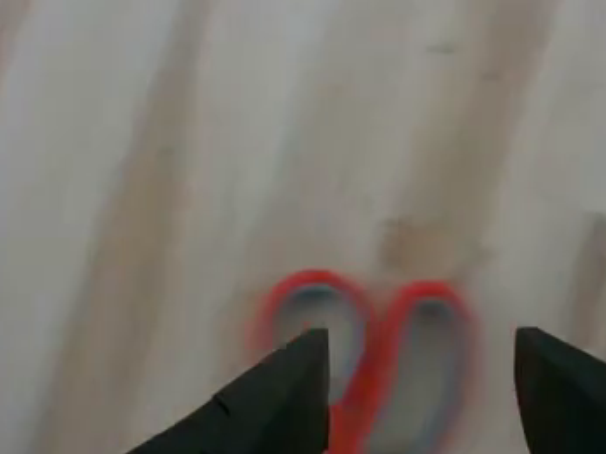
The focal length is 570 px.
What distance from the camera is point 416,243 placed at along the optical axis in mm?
202

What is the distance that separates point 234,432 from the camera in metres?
0.066

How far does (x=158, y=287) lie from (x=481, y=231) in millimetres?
116

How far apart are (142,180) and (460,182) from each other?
0.111m

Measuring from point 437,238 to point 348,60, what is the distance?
0.071 m

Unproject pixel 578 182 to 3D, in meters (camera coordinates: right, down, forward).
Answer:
(0.105, -0.017, 0.204)

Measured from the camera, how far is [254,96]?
7.94 inches

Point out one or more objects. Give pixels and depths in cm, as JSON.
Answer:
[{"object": "red scissors", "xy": [374, 388], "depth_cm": 19.7}]

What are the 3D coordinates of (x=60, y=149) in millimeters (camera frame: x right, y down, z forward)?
(-79, -25, 199)

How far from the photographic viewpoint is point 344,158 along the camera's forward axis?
0.202m

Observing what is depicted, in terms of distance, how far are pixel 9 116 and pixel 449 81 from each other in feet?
0.491

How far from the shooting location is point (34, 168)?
0.652ft

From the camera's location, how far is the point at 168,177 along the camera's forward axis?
200 mm

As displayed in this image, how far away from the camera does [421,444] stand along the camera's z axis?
0.652 feet

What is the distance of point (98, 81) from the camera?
0.656 ft
